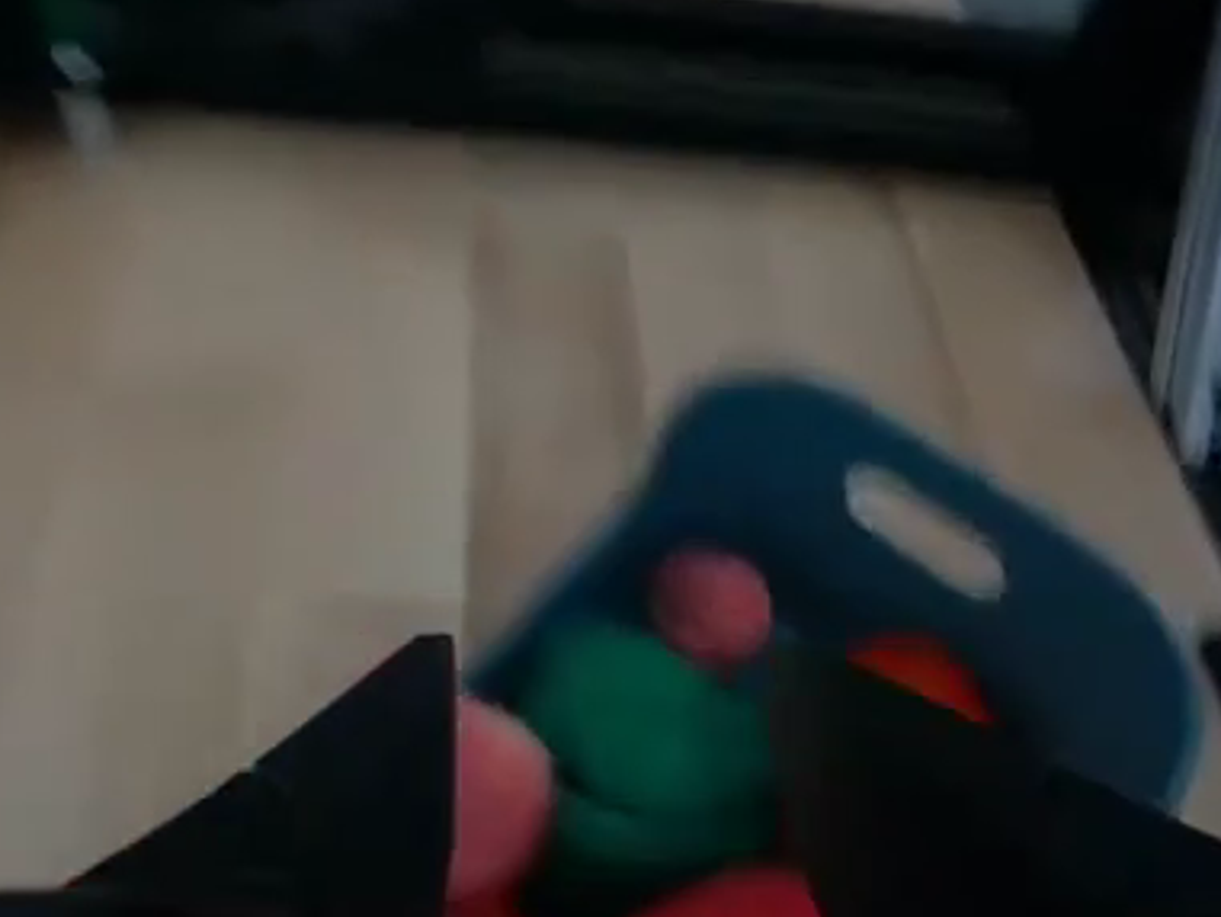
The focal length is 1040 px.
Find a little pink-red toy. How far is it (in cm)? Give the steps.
Position in the image: (716, 614)
Edges: (713, 549), (713, 668)
Apparent size = 668 − 549 = 119 px
Physical size ≈ 2.4 cm
Depth = focal length × physical size ÷ apparent size = 1040 × 2.4 ÷ 119 = 21.0 cm
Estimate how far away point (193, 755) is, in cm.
20.3
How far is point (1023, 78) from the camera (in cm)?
34.2
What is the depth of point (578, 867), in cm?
17.6
